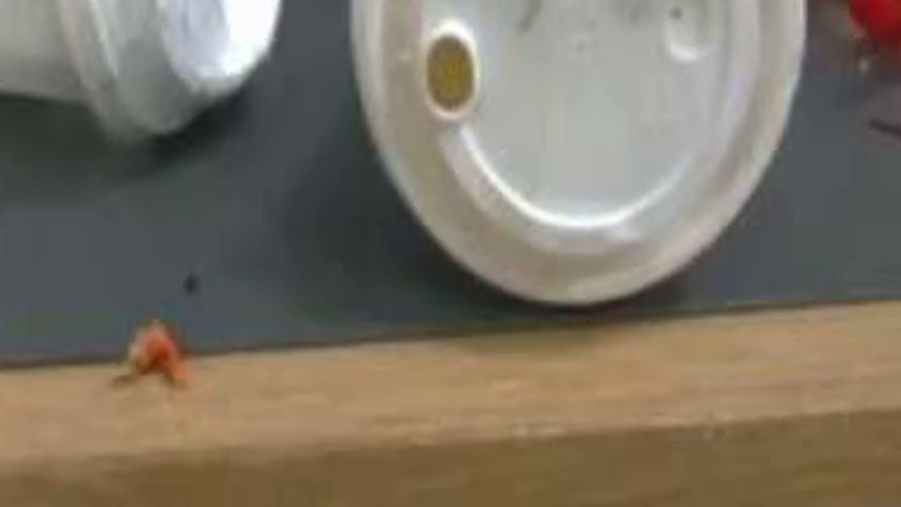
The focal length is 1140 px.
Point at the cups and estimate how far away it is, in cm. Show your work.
Pixel: (580, 8)
Edge pixels: (350, 7), (805, 7)
Size in pixels = 805 - 350 = 455 px
Actual size ≈ 8.8 cm
Depth = focal length · actual size / size in pixels = 1140 · 8.8 / 455 = 22.0 cm
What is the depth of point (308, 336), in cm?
24.3
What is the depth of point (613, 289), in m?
0.236
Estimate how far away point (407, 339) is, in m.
0.242
